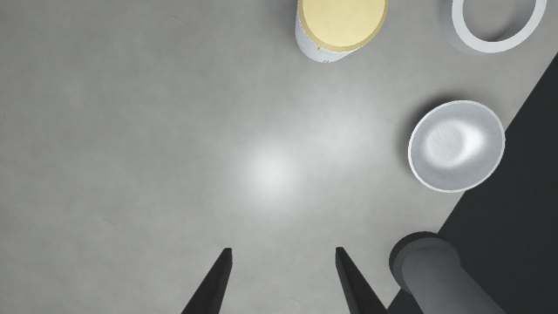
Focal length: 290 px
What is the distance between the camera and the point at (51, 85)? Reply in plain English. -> From where the picture was taken, the point at (51, 85) is about 0.364 m away.
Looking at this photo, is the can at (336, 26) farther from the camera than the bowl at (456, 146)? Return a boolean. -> False
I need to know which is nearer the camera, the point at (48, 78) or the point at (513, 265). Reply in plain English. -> Between the point at (48, 78) and the point at (513, 265), the one more in the foreground is the point at (48, 78).
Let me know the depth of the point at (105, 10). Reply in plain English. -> The depth of the point at (105, 10) is 0.341 m.
